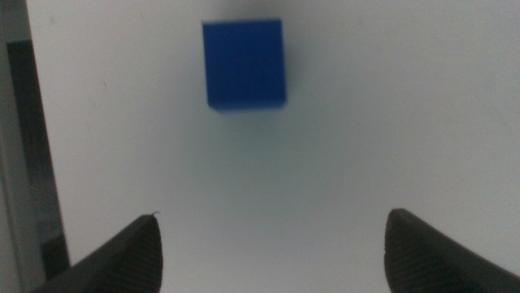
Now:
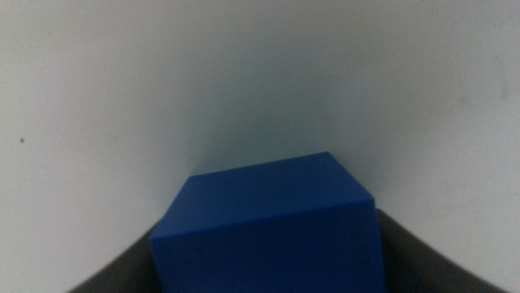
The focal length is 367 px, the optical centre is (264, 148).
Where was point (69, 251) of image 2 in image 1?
[136, 81]
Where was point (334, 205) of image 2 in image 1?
[263, 29]
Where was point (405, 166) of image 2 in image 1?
[314, 59]
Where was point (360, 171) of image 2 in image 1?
[291, 58]
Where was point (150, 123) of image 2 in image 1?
[190, 20]
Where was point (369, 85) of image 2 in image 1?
[299, 16]
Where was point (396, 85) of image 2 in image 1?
[313, 17]
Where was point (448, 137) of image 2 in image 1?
[337, 47]
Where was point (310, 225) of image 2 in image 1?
[253, 35]
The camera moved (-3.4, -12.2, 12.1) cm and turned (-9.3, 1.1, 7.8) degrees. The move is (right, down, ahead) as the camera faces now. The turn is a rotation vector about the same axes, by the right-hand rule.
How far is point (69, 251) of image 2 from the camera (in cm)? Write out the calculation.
Match in image 1: (136, 81)
Lens distortion: small
Corrected for the turn = (136, 81) rotated by (9.3, -1.1, -7.8) degrees = (110, 36)
Shift in y = 36 - 251 = -215 px
Pixels from centre = 36 - 148 = -112 px
Depth = (focal length × move down - pixels from centre × move ahead) / shift = (367 × (-12.2) - (-112) × 12.1) / (-215) = (-4477.4 - (-1355.2)) / (-215) = -3122.2 / (-215) = 14.5 cm
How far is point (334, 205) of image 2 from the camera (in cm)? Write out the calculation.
Match in image 1: (263, 29)
Lens distortion: small
Corrected for the turn = (263, 29) rotated by (9.3, -1.1, -7.8) degrees = (234, -39)
Shift in y = -39 - 205 = -244 px
Pixels from centre = -39 - 148 = -187 px
Depth = (focal length × move down - pixels from centre × move ahead) / shift = (367 × (-12.2) - (-187) × 12.1) / (-244) = (-4477.4 - (-2262.7)) / (-244) = -2214.7 / (-244) = 9.1 cm
